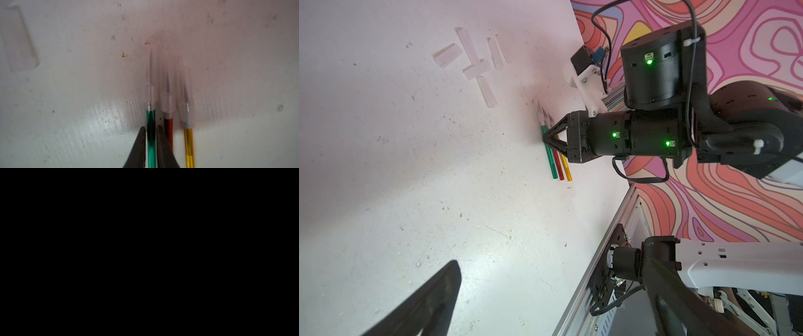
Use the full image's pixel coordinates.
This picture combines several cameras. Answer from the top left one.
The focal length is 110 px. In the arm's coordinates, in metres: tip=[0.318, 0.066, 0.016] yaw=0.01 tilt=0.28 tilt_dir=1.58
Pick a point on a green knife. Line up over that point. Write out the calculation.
Green knife: at (151, 141)
Going straight down, the gripper lands at: (152, 132)
Gap right in the picture ≈ -0.001 m
Gap up in the picture ≈ -0.004 m
Picture right, in the arm's axes = (cos(yaw), sin(yaw)) = (cos(0.01), sin(0.01)) = (1.000, 0.010)
Picture up, in the arm's axes = (-sin(yaw), cos(yaw)) = (-0.010, 1.000)
Move = gap right · picture right + gap up · picture up = -0.001 · (1.000, 0.010) + (-0.004) · (-0.010, 1.000) = (-0.001, -0.004) m
Target = tip + move = (0.318, 0.066) + (-0.001, -0.004) = (0.317, 0.062) m
Length of the move = √((-0.001)² + (-0.004)²) = 0.004 m
Lined up already (within 0.02 m)? 0.004 < 0.02, so yes
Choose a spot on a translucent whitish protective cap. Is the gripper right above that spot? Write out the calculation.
Translucent whitish protective cap: at (149, 80)
Going straight down, the gripper lands at: (152, 132)
Gap right in the picture ≈ -0.003 m
Gap up in the picture ≈ 0.041 m
Picture right, in the arm's axes = (cos(yaw), sin(yaw)) = (cos(0.01), sin(0.01)) = (1.000, 0.010)
Picture up, in the arm's axes = (-sin(yaw), cos(yaw)) = (-0.010, 1.000)
Move = gap right · picture right + gap up · picture up = -0.003 · (1.000, 0.010) + 0.041 · (-0.010, 1.000) = (-0.003, 0.041) m
Target = tip + move = (0.318, 0.066) + (-0.003, 0.041) = (0.315, 0.107) m
Length of the move = √((-0.003)² + 0.041²) = 0.041 m
Lined up (within 0.02 m)? 0.041 ≥ 0.02, so no
